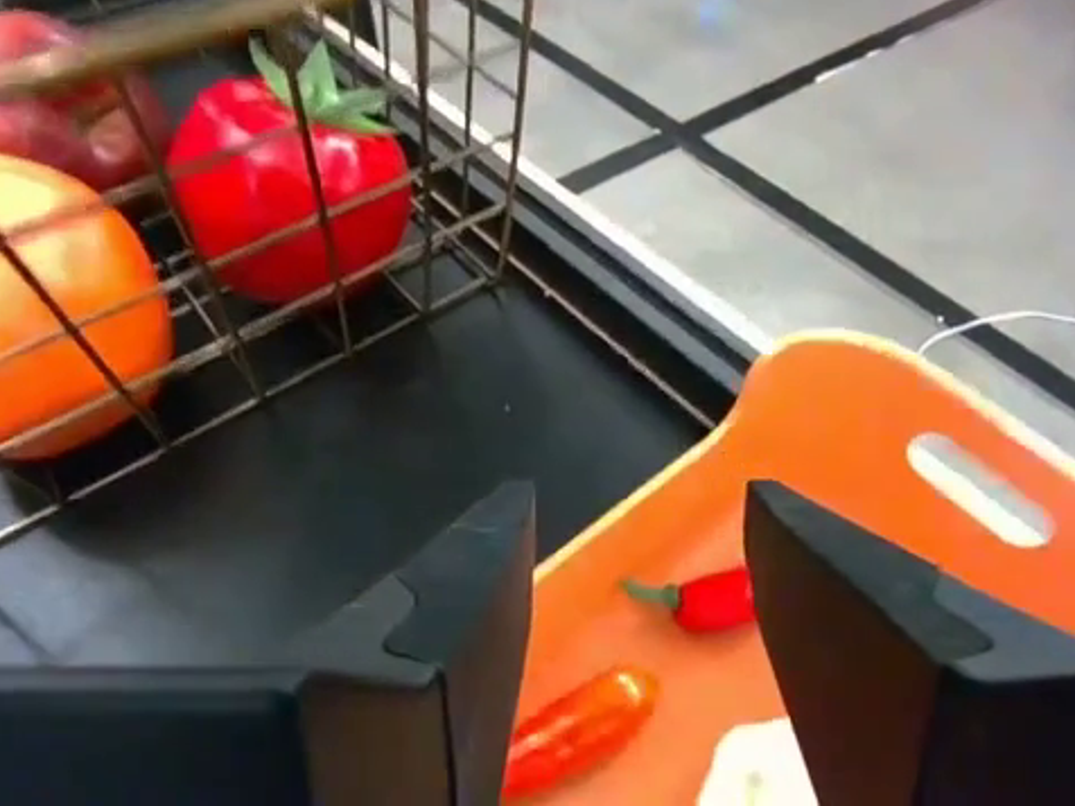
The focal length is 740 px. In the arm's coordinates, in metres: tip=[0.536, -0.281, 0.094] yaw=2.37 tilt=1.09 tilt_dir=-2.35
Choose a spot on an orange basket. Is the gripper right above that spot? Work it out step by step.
Orange basket: pixel (845, 398)
Where the gripper would land: (628, 686)
Offset right in the image ≈ 0.051 m
Offset up in the image ≈ 0.055 m
Image right, in the arm's axes = (cos(yaw), sin(yaw)) = (cos(2.37), sin(2.37)) = (-0.717, 0.697)
Image up, in the arm's axes = (-sin(yaw), cos(yaw)) = (-0.697, -0.717)
Move = offset right · image right + offset up · image up = 0.051 · (-0.717, 0.697) + 0.055 · (-0.697, -0.717) = (-0.075, -0.004) m
Target = tip + move = (0.536, -0.281) + (-0.075, -0.004) = (0.461, -0.285) m
Length of the move = √((-0.075)² + (-0.004)²) = 0.075 m
Lined up (within 0.02 m)? 0.075 ≥ 0.02, so no
